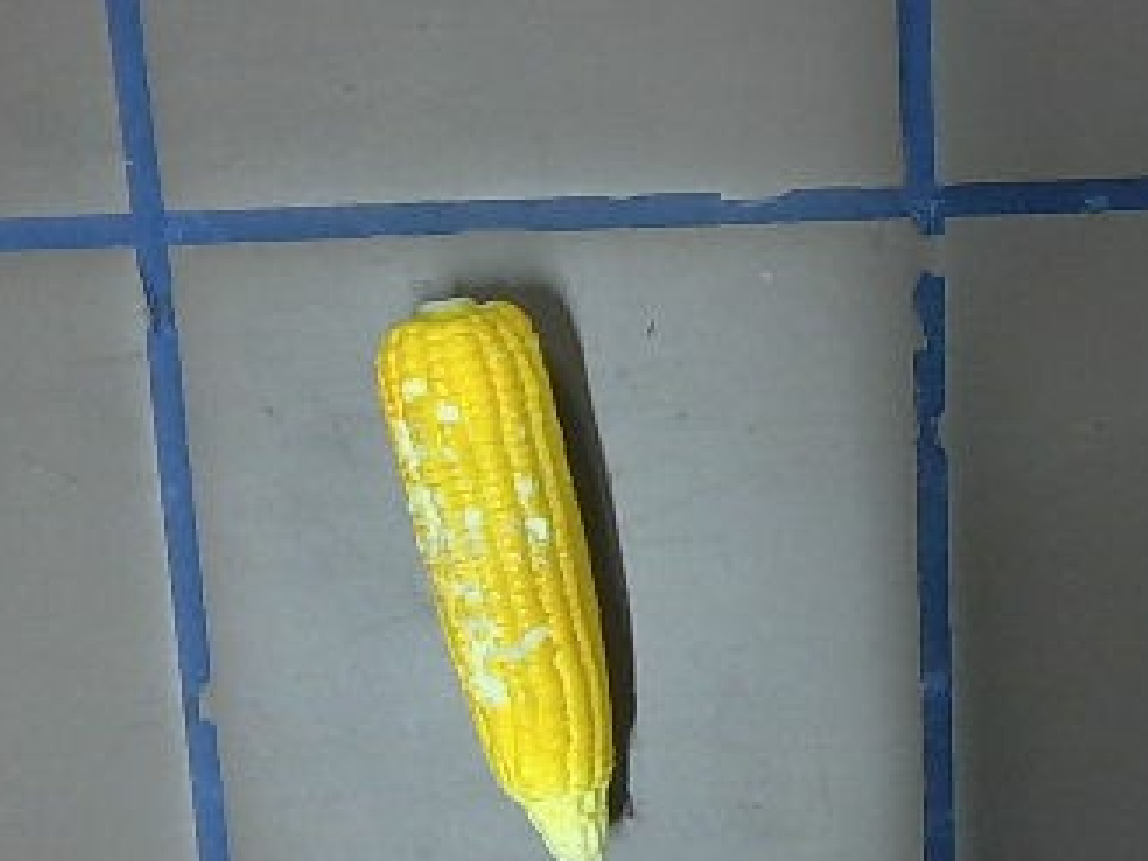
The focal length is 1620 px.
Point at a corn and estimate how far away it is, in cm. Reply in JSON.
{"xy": [467, 393], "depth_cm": 46.1}
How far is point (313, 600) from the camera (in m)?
0.520
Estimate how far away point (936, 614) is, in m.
0.522
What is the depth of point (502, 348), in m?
0.467
